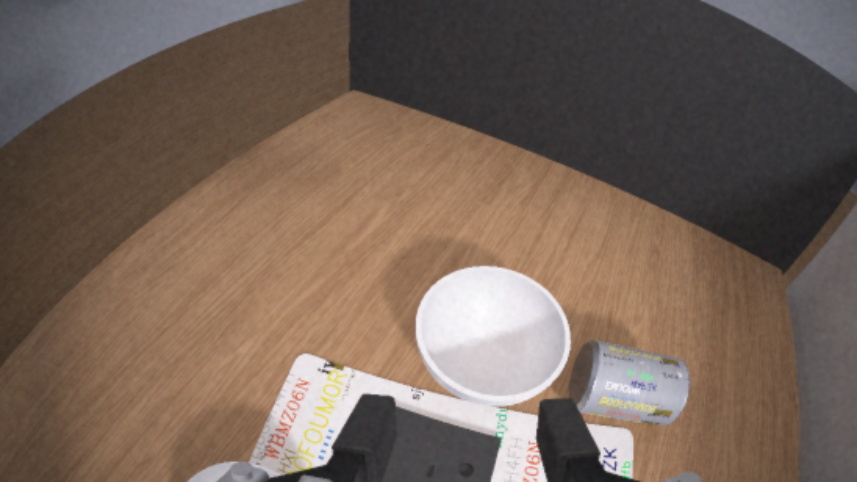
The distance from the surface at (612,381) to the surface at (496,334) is 139 mm.
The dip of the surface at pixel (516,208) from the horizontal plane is 0°.
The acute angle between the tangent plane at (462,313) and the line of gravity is 45°.
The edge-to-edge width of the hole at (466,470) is 14 mm.
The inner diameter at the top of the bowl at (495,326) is 136 mm.
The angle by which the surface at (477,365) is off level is 0°.
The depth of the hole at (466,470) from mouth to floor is 6 mm.
